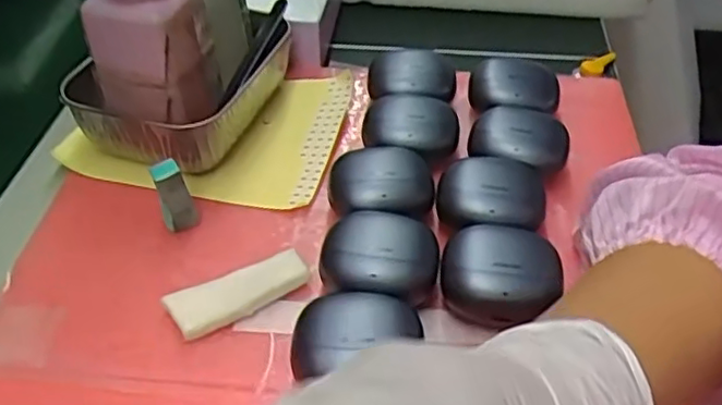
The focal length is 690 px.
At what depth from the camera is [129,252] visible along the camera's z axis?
14.40 inches

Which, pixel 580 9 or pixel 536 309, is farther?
pixel 580 9

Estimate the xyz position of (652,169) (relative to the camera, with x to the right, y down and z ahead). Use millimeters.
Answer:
(135, -15, 320)

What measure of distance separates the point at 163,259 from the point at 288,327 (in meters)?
0.081

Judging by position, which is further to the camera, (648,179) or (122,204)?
(122,204)

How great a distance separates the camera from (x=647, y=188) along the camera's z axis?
12.26 inches

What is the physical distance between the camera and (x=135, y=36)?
0.351 m

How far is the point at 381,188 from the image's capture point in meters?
0.365

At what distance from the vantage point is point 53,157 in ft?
1.359

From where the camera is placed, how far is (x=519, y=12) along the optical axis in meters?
0.557

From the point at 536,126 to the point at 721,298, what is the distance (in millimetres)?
159

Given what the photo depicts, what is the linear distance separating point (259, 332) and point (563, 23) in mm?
375

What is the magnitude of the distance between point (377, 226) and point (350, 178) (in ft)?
0.132

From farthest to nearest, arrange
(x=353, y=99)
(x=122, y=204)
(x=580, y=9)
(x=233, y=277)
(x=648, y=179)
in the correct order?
(x=580, y=9) > (x=353, y=99) > (x=122, y=204) > (x=233, y=277) > (x=648, y=179)

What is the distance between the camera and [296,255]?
35.4cm

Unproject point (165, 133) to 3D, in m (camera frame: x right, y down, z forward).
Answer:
(-0.105, -0.037, 0.373)

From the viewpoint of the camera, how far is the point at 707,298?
0.904ft

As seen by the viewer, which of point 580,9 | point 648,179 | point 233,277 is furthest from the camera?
point 580,9

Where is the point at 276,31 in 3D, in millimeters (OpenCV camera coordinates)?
(-55, -111, 448)

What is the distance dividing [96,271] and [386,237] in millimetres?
150

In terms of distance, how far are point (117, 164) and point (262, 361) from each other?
0.544 feet

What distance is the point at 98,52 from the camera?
1.195 feet

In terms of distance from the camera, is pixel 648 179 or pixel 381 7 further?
pixel 381 7
